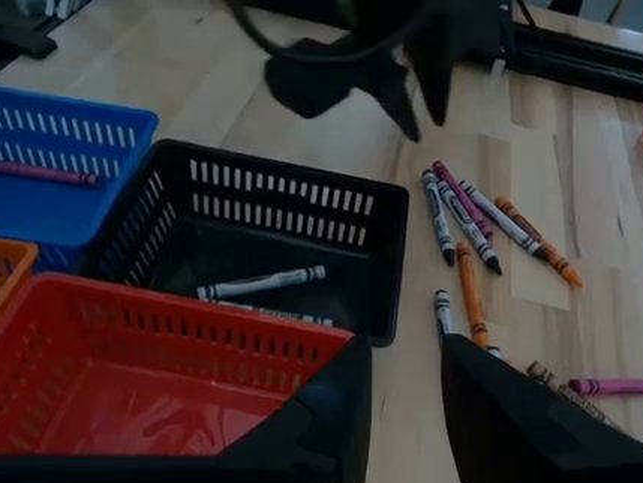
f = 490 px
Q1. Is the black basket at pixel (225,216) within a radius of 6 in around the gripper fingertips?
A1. nope

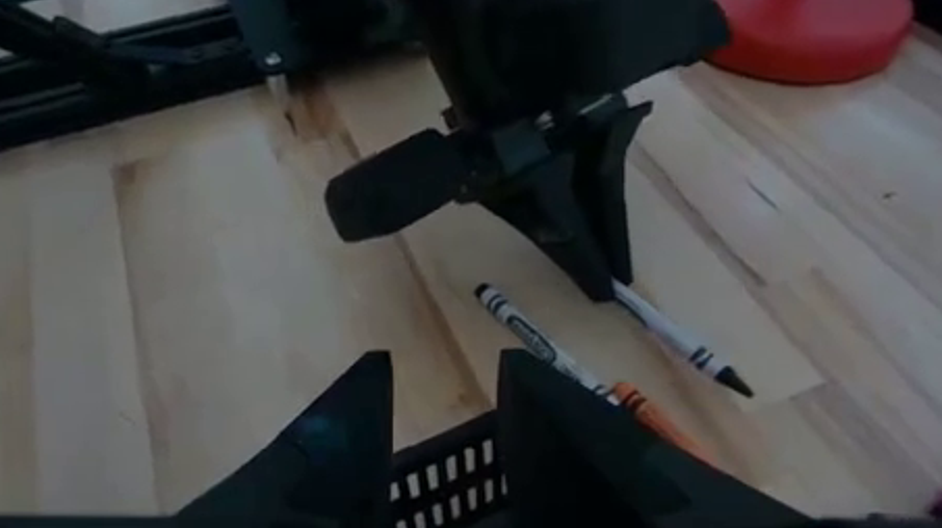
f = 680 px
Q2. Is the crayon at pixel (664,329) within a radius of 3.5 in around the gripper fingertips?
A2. nope

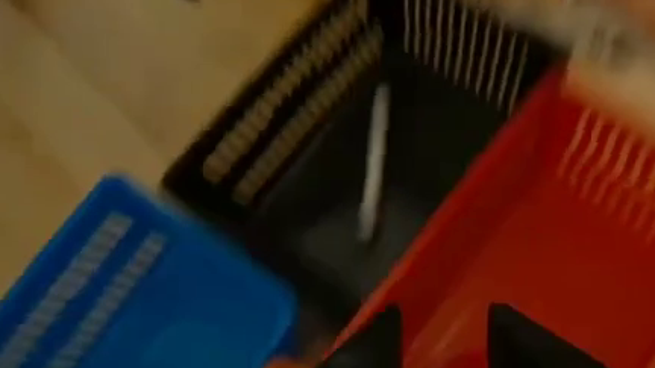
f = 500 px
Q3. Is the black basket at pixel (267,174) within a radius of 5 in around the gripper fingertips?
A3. nope

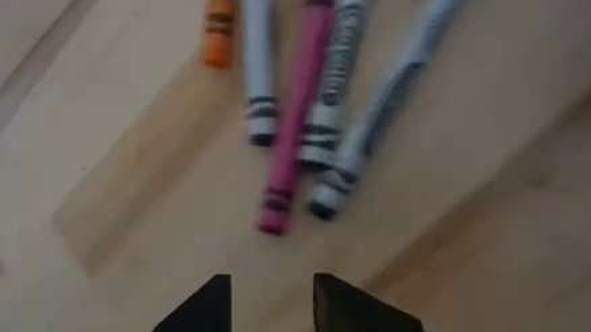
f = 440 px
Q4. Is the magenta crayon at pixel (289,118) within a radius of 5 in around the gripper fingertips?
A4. yep

